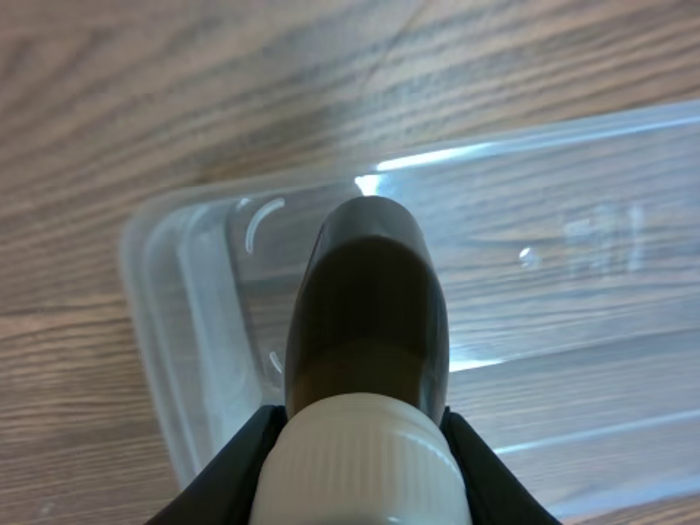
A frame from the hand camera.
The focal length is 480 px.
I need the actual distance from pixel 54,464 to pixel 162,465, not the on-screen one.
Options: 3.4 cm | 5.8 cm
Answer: 5.8 cm
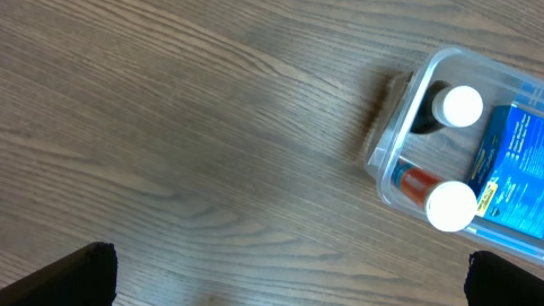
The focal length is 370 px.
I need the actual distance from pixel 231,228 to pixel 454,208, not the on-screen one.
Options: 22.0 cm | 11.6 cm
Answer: 22.0 cm
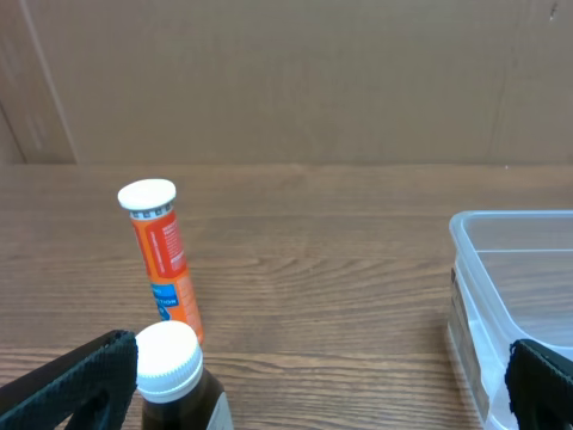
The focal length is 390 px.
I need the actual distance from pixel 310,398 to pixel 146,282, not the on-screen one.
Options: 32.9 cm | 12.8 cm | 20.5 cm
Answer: 20.5 cm
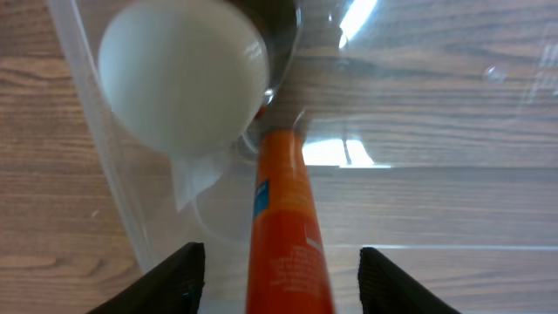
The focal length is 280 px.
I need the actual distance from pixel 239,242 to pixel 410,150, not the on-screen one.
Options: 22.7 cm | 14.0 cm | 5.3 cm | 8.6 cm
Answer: 14.0 cm
